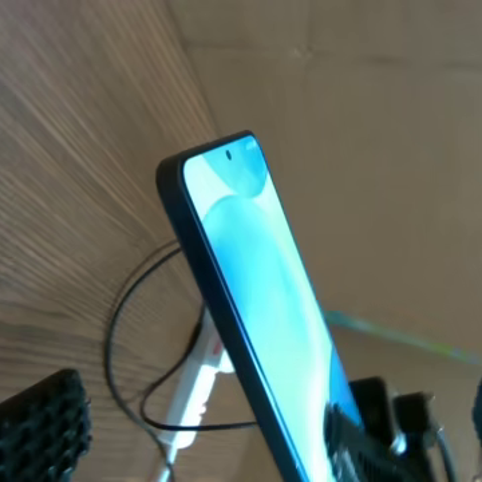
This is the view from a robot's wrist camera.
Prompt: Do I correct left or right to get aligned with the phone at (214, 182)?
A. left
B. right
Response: A

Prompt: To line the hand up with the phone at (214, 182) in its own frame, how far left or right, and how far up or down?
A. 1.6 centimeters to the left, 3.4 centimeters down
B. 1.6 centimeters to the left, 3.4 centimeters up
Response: B

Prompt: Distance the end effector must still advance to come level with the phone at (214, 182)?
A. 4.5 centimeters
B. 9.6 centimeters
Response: A

